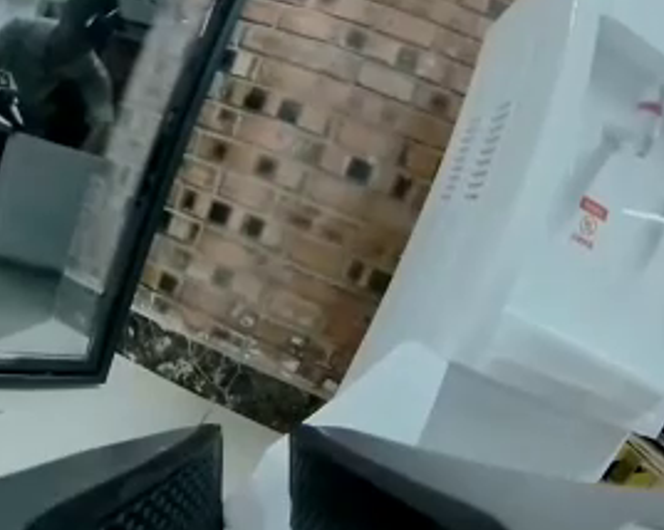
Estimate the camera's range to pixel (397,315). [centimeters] 49.4
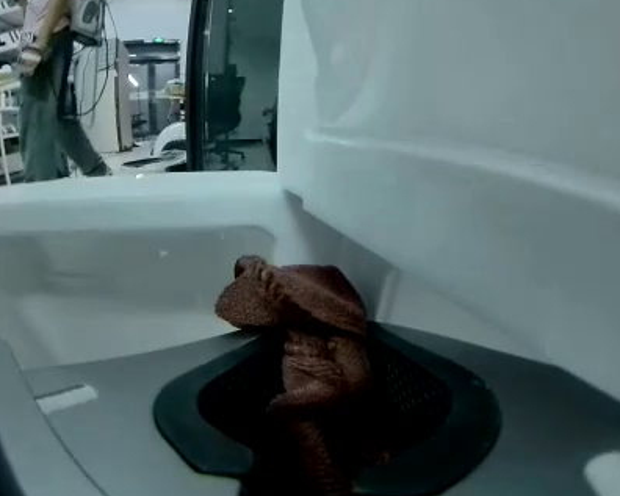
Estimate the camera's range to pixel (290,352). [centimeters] 9.5
